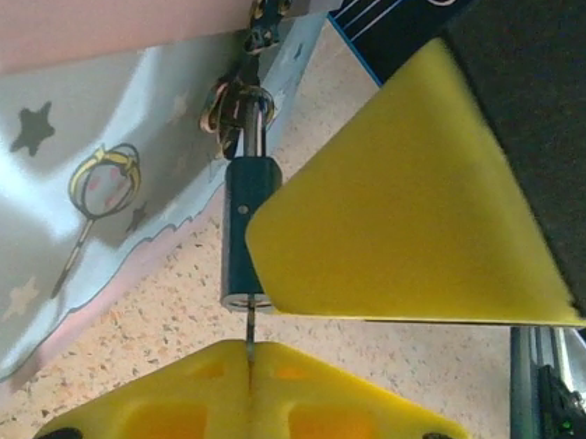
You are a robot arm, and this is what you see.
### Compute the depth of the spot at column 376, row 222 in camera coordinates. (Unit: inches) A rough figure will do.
3 inches

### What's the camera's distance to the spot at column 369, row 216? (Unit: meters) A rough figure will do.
0.07 meters

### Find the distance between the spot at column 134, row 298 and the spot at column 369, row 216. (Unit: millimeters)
144 millimeters

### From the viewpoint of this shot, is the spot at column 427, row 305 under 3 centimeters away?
no

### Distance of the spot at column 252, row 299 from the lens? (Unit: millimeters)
102 millimeters

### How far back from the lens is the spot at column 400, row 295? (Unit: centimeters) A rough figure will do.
7 centimeters

